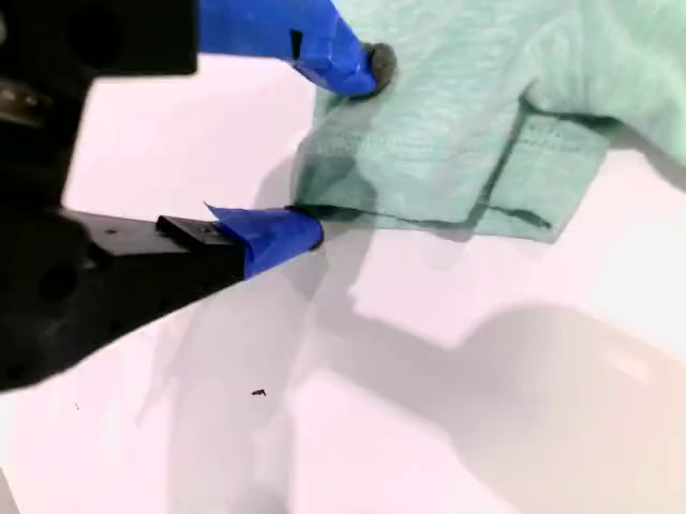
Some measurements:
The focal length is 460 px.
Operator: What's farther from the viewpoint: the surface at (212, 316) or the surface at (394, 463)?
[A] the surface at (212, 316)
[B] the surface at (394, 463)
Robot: [A]
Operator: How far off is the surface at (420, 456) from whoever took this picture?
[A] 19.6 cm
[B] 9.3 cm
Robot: [B]
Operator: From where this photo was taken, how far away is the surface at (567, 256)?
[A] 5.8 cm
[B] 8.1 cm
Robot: [B]
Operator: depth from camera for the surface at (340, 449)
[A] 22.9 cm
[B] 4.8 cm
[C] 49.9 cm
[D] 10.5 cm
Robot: [D]
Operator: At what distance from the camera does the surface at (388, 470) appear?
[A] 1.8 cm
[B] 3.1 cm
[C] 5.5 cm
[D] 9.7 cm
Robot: [D]
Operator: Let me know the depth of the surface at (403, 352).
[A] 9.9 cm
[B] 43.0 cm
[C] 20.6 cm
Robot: [A]
